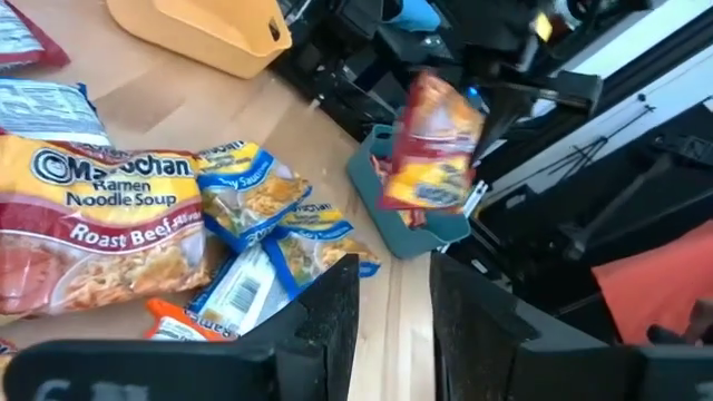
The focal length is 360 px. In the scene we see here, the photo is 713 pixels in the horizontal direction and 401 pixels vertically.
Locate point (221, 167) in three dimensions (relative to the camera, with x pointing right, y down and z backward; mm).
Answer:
(-132, -35, -342)

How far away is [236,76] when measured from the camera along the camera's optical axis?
499mm

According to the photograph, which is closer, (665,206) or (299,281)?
(299,281)

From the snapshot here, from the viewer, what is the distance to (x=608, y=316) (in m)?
2.080

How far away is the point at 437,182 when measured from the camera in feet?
1.055

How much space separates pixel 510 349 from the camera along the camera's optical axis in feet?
0.195

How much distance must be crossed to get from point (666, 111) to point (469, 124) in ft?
10.906

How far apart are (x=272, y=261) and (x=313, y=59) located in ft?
1.268

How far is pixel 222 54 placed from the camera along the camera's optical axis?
45.2 centimetres

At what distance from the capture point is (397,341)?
44.1 centimetres

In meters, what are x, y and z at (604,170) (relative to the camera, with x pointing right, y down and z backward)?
(1.940, -0.267, -2.835)

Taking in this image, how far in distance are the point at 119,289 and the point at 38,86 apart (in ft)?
0.513

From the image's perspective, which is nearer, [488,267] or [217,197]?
[217,197]

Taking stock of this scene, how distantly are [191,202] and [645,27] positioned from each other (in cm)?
359.1

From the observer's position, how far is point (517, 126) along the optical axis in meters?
0.601

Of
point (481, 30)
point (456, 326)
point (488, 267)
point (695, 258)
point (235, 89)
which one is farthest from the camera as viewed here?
point (695, 258)

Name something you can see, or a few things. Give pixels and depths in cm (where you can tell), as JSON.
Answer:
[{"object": "red-orange packet", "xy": [433, 140], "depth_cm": 31.0}, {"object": "teal container", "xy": [412, 217]}, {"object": "Roast Beef packet", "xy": [100, 223], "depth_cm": 22.9}]

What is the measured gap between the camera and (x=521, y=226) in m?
2.929
